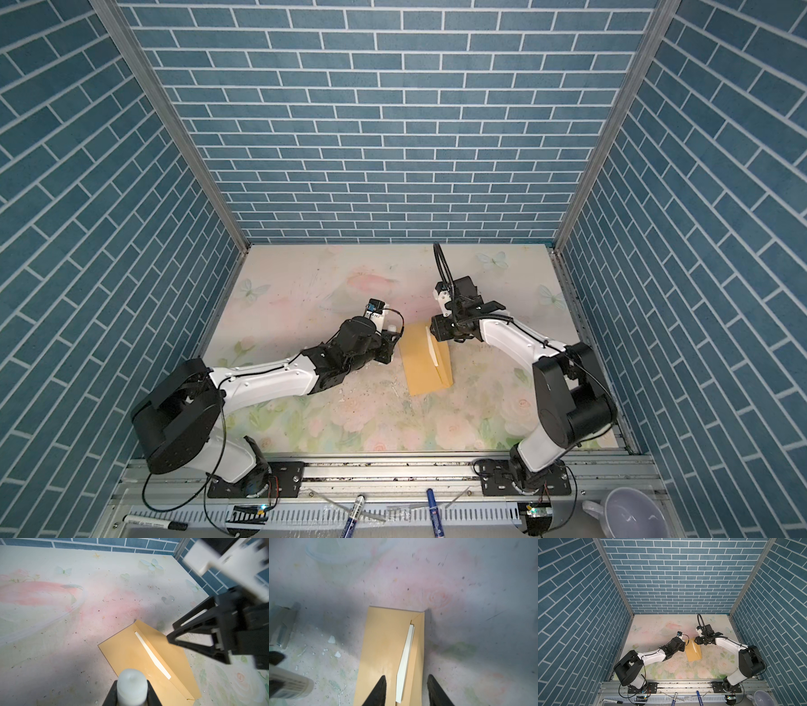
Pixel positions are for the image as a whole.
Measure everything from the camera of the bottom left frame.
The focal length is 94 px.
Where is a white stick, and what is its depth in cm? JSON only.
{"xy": [132, 674], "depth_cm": 7.1}
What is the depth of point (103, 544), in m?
0.40
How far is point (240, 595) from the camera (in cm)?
11.5
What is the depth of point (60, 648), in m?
0.19
